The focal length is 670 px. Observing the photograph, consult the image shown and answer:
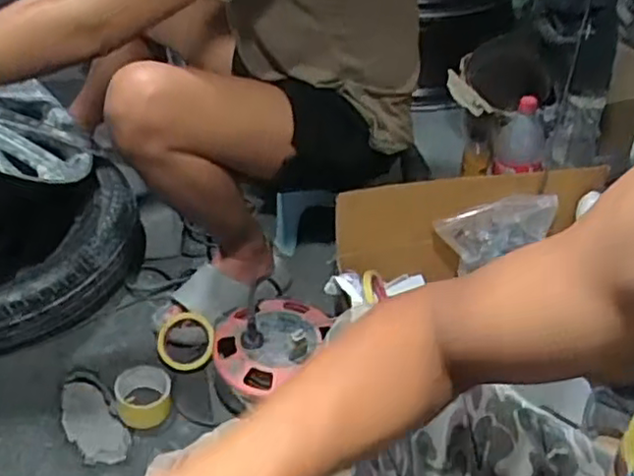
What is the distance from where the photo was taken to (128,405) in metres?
1.026

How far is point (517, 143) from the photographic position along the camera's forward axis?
3.918 feet

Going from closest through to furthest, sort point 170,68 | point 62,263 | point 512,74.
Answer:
point 170,68 < point 62,263 < point 512,74

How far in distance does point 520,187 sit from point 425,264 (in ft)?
0.656

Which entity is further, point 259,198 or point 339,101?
point 259,198

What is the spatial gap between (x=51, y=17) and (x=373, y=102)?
46.8 cm

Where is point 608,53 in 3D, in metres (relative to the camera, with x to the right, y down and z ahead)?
(0.425, -0.268, 0.980)

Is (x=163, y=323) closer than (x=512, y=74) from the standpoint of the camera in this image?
Yes

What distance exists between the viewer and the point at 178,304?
1.163 m

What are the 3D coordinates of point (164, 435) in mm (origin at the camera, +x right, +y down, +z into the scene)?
(-236, 306, 1036)

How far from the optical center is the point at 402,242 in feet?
3.638

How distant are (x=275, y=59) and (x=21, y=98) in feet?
1.776

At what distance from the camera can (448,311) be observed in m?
0.417

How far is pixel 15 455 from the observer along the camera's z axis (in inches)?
39.63

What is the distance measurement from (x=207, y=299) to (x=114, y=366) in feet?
0.643

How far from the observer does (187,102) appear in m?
0.900

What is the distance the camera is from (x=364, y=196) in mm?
1051

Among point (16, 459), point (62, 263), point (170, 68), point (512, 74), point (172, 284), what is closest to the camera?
point (170, 68)

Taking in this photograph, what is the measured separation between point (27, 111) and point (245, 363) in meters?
0.666

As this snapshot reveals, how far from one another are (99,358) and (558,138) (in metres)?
0.857

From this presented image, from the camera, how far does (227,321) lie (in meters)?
1.072

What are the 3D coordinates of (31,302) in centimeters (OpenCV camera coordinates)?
(-48.5, 11.0, 113.4)

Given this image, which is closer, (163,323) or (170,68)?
(170,68)
